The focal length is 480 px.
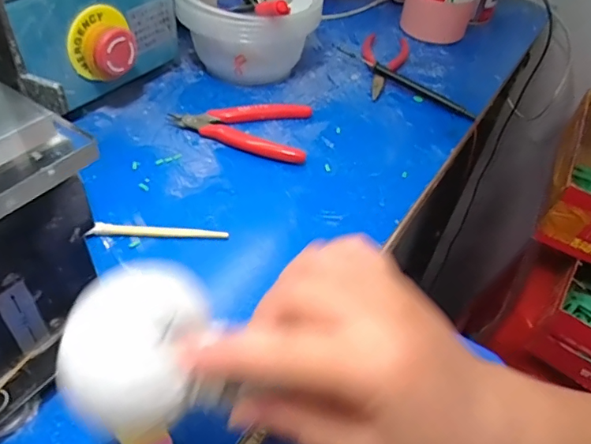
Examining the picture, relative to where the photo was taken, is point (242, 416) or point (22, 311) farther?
point (22, 311)

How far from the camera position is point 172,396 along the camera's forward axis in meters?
0.179

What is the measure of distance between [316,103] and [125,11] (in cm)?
18.3

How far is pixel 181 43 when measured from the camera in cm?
50.7

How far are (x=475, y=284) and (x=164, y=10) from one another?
0.961 m

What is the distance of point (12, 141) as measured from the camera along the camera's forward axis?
0.555ft

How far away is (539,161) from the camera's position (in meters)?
0.877

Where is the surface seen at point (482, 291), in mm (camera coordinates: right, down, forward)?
(444, 166, 1145)

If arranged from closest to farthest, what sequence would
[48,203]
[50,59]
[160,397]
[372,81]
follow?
[160,397] < [48,203] < [50,59] < [372,81]

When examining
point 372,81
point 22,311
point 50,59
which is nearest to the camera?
point 22,311

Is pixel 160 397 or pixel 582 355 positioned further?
pixel 582 355

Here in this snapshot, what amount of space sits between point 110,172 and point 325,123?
0.191m

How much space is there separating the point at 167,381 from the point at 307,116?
1.028 feet

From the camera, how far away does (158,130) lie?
0.417m

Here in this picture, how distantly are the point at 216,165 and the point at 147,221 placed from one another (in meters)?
0.077

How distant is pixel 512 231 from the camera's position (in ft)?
3.289

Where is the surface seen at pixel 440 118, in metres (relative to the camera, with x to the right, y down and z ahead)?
(0.139, -0.100, 0.464)

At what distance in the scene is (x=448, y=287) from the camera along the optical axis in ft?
3.935

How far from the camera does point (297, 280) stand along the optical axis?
208mm

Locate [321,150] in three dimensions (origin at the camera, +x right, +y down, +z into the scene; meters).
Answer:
(0.022, -0.062, 0.417)

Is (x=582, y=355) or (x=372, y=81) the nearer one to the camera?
(x=372, y=81)

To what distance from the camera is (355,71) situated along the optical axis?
1.666 ft

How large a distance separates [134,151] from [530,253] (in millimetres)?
590
